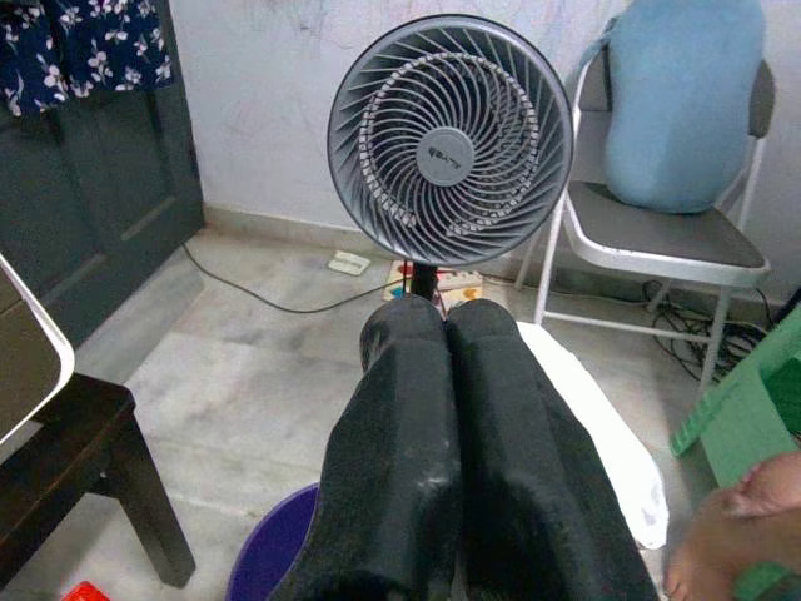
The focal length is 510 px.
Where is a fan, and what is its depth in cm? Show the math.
Location: (451, 143)
Endpoints: (385, 34), (514, 246)
Apparent span = √((514 − 385)² + (246 − 34)²) = 248 px
True span ≈ 25.2 cm
Depth = focal length × true span / apparent span = 510 × 25.2 / 248 = 51.8 cm
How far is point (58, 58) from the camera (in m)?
0.903
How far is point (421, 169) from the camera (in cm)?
53.6
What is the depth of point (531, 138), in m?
0.514
